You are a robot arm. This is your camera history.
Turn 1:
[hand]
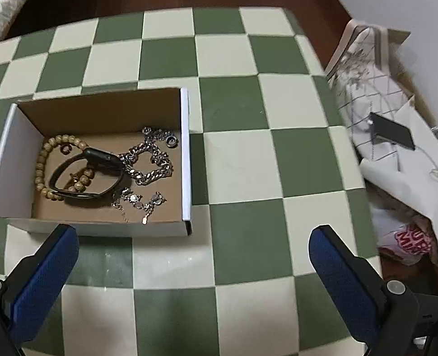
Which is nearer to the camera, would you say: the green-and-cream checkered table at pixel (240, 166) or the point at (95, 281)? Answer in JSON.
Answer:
{"value": "point at (95, 281)"}
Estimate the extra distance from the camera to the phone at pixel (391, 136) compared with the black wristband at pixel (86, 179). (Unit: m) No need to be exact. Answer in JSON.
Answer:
{"value_m": 0.33}
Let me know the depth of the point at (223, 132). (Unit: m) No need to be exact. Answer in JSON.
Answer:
{"value_m": 0.30}
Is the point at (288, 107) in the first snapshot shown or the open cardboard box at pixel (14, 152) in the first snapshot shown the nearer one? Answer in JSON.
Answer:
{"value": "open cardboard box at pixel (14, 152) in the first snapshot shown"}
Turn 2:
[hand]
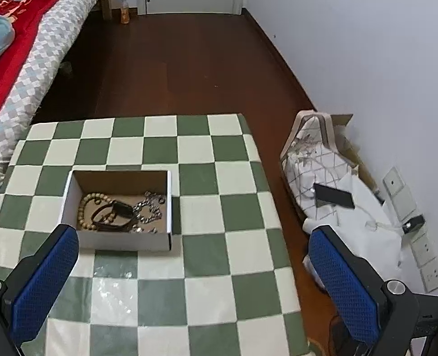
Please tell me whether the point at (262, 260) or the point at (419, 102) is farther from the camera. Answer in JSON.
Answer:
{"value": "point at (419, 102)"}
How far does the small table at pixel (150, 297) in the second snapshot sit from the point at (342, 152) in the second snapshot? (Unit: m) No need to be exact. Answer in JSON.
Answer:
{"value_m": 0.90}
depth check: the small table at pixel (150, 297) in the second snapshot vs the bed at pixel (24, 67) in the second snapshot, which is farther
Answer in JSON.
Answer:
{"value": "bed"}
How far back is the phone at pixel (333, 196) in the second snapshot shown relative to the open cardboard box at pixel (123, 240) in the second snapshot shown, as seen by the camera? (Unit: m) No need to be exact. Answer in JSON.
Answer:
{"value_m": 0.45}
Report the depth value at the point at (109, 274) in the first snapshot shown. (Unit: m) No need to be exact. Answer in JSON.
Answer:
{"value_m": 0.24}
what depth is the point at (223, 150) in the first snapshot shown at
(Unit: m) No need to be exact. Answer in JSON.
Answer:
{"value_m": 0.29}
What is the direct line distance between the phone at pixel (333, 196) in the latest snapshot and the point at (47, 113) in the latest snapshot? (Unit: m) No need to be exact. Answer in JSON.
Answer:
{"value_m": 1.36}
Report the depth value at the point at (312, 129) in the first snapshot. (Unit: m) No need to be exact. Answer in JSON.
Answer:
{"value_m": 0.31}
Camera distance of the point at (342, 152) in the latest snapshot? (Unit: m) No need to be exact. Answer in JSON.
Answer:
{"value_m": 1.02}
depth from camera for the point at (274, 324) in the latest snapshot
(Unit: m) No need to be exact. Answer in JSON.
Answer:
{"value_m": 0.40}
